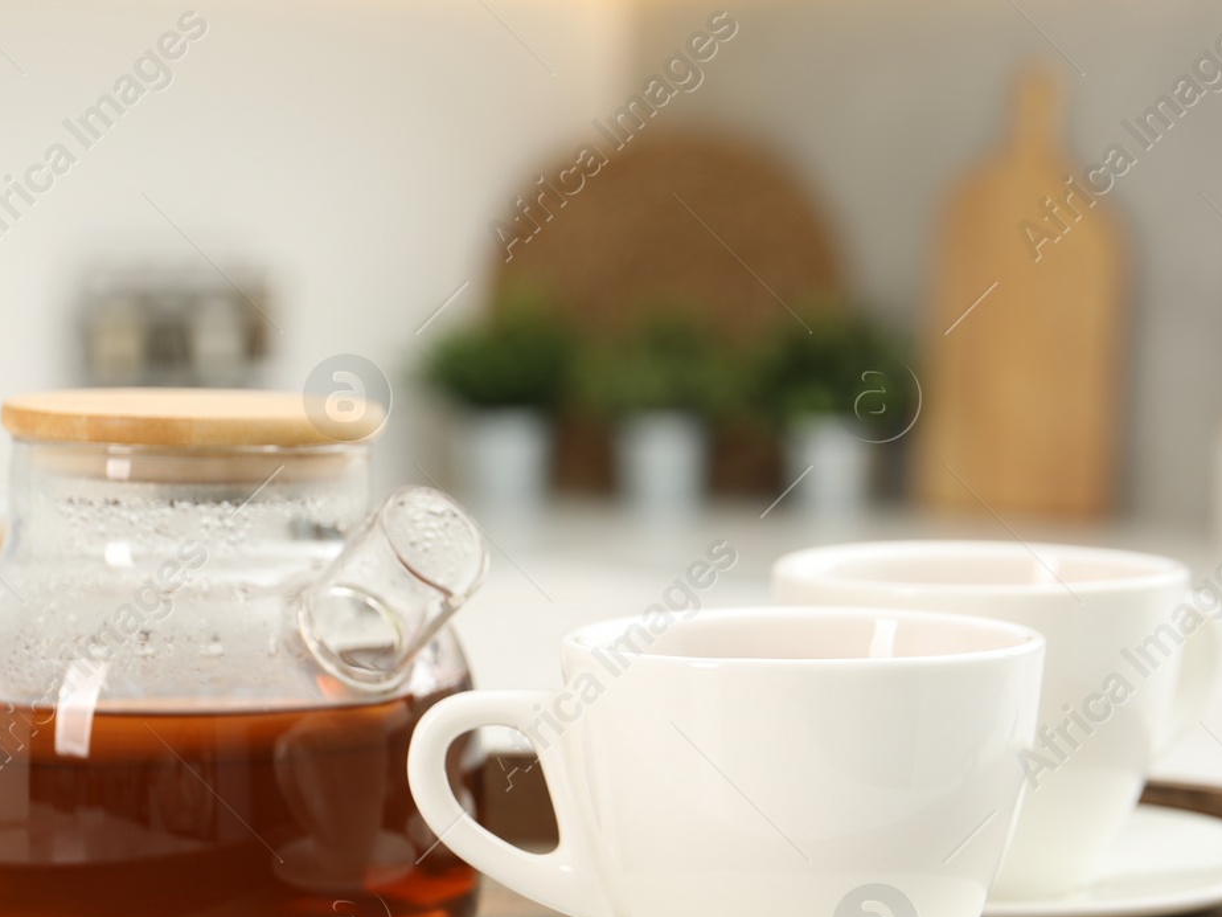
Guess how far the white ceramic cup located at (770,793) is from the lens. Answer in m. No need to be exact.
0.68 metres

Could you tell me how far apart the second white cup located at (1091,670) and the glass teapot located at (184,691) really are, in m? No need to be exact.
0.22 metres

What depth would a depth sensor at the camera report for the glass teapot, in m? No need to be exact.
0.74 metres

